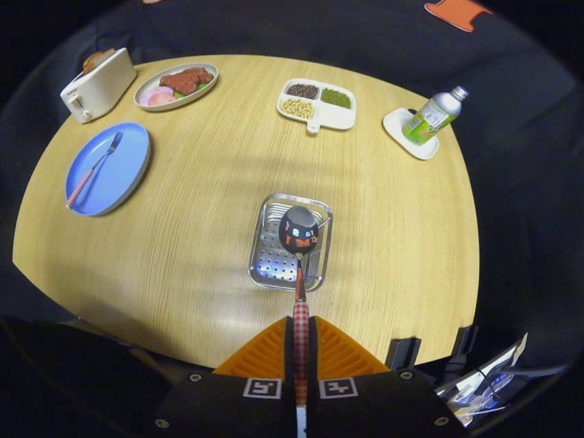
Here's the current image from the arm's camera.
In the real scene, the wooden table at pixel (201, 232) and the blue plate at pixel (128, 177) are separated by 18 cm, point to point.
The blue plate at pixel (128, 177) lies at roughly 30 cm from the camera.
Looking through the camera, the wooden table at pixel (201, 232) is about 30 cm away.
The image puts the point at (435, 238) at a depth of 34 cm.
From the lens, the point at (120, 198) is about 27 cm away.
